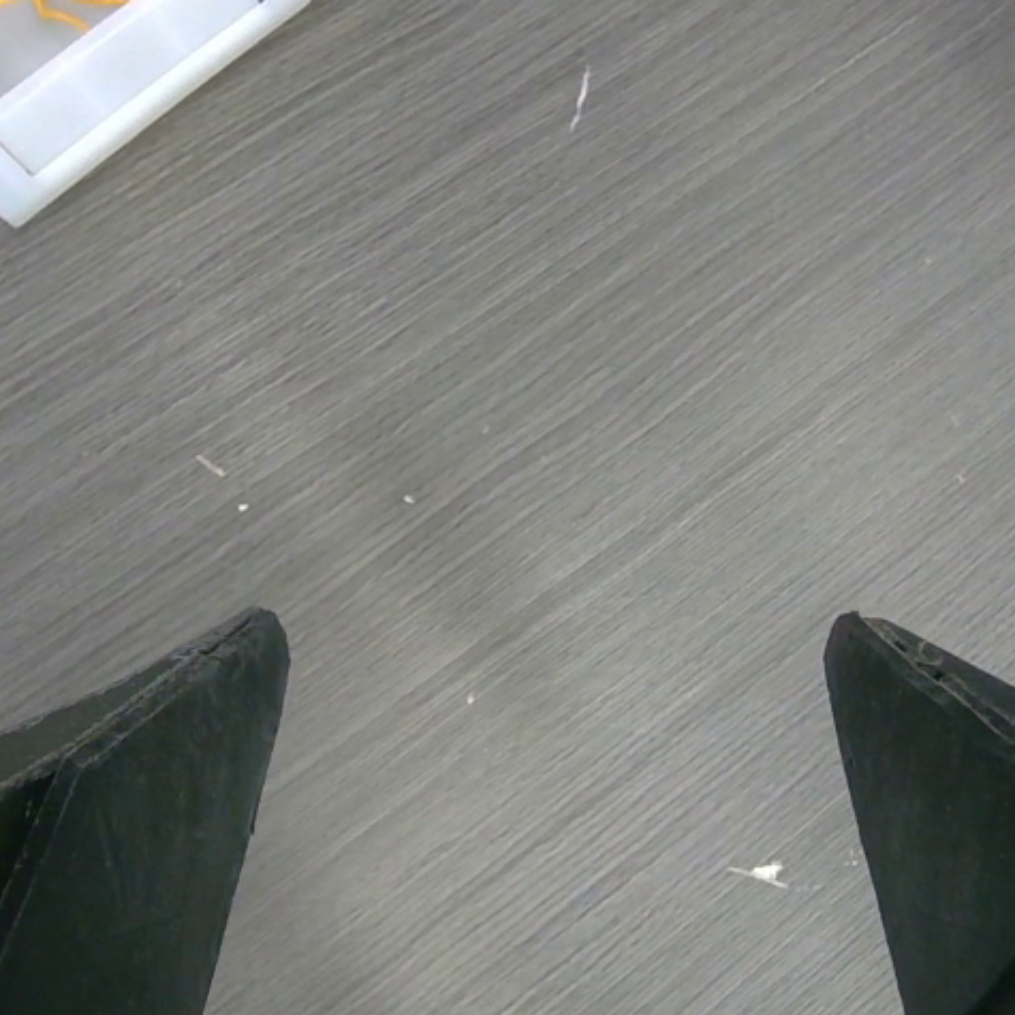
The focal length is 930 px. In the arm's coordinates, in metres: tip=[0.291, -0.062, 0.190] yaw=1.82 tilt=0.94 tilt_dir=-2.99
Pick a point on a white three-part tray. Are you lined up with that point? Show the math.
White three-part tray: at (99, 63)
Where the gripper would land, going straight down: (504, 599)
Gap right in the image ~ -0.125 m
Gap up in the image ~ 0.162 m
Image right, in the arm's axes = (cos(yaw), sin(yaw)) = (cos(1.82), sin(1.82)) = (-0.247, 0.969)
Image up, in the arm's axes = (-sin(yaw), cos(yaw)) = (-0.969, -0.247)
Move = gap right * image right + gap up * image up = -0.125 * (-0.247, 0.969) + 0.162 * (-0.969, -0.247) = (-0.126, -0.161) m
Goal = tip + move = (0.291, -0.062) + (-0.126, -0.161) = (0.165, -0.223) m
Length of the move = sqrt((-0.126)**2 + (-0.161)**2) = 0.204 m
Lined up (within 0.02 m)? 0.204 >= 0.02, so no
